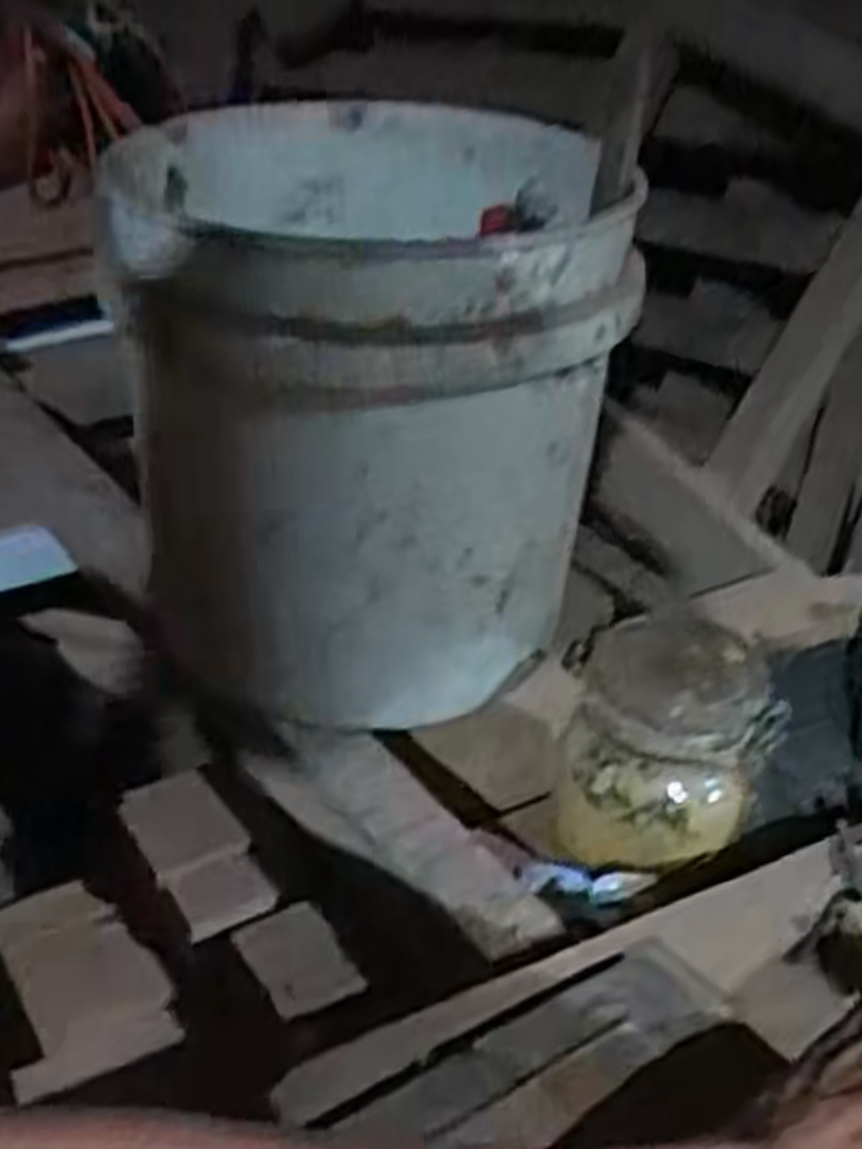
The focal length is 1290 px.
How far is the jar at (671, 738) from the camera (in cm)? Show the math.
Edges: (665, 610), (665, 870)
Physical size ≈ 14.3 cm
Size in pixels = 870 - 610 = 260 px
Distance = focal length × physical size / size in pixels = 1290 × 14.3 / 260 = 71.0 cm
